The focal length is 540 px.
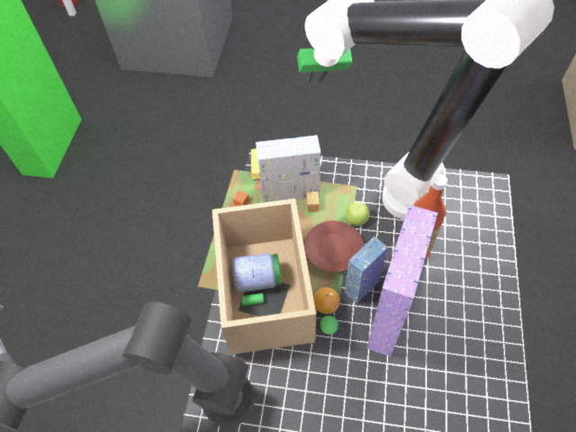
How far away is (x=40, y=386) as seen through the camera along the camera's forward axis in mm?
932

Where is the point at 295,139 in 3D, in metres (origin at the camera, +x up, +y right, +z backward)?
(0.193, 0.019, -1.358)

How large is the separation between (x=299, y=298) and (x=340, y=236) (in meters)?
0.209

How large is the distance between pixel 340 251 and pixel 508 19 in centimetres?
70.9

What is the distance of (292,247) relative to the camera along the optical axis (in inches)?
55.47

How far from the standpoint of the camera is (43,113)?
234.9 cm

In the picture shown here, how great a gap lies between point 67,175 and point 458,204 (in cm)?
181.2

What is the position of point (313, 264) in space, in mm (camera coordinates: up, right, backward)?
(-123, 65, -1363)

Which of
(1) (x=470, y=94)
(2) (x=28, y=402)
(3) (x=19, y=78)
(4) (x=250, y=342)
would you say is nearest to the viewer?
(2) (x=28, y=402)

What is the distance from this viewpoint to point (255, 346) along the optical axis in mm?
1239

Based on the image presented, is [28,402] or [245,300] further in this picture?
[245,300]

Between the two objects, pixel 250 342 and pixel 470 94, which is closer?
pixel 470 94

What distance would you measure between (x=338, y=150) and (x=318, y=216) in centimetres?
111.2

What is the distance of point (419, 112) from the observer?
103.72 inches

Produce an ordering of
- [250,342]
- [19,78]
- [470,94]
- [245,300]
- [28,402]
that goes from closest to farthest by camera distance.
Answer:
[28,402] < [470,94] < [250,342] < [245,300] < [19,78]

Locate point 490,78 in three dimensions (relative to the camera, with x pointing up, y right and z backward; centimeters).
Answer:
(25.5, 37.8, -99.7)

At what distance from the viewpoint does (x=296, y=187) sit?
1445mm

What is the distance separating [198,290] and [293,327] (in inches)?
41.23

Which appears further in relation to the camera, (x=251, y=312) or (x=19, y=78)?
(x=19, y=78)

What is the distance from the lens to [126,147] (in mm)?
2573

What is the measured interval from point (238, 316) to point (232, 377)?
259 millimetres

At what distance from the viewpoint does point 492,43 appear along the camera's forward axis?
0.906 meters

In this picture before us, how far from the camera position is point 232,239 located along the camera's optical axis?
138.4 cm
